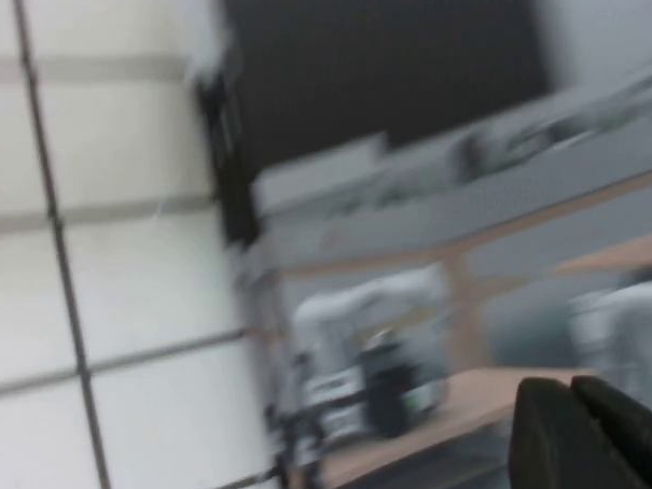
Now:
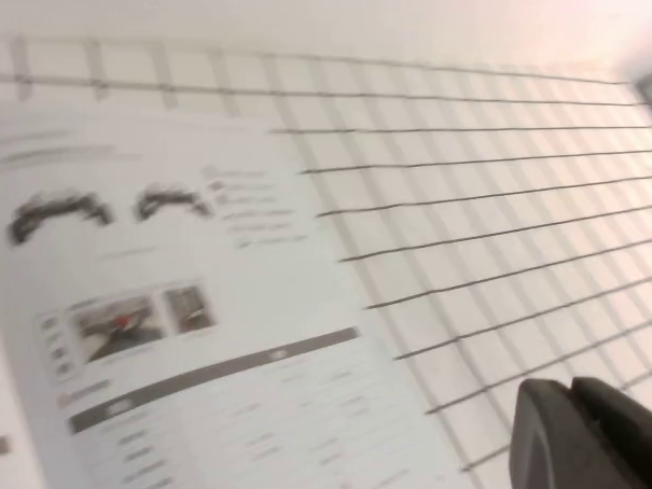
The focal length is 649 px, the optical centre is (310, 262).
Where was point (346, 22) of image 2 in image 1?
out of view
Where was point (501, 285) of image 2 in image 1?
out of view
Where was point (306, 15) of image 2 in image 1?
out of view
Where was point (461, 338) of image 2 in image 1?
out of view
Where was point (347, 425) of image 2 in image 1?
hidden
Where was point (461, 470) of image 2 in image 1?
out of view
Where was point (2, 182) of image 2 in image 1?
out of view
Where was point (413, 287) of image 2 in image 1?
out of view
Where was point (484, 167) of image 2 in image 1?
out of view
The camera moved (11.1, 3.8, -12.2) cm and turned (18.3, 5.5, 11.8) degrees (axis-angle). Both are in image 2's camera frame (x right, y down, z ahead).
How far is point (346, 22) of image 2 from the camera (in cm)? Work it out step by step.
In image 1: out of view, so can't triangulate
Estimated depth ≈ 58.1 cm
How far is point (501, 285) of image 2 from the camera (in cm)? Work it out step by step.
In image 1: out of view, so can't triangulate
Estimated depth ≈ 56.8 cm
